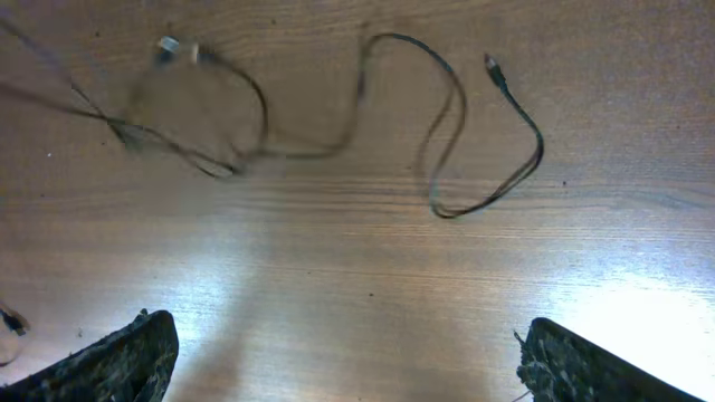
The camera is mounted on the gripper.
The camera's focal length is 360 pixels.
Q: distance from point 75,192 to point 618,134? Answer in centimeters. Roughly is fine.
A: The distance is about 63 centimeters.
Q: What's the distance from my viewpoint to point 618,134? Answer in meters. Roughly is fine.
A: It's 0.30 meters away.
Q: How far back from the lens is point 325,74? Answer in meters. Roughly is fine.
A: I'd estimate 0.35 meters.
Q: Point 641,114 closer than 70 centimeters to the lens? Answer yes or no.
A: Yes
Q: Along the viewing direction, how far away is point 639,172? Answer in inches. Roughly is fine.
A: Estimated at 12 inches.
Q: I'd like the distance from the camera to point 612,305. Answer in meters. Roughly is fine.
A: About 0.33 meters from the camera.
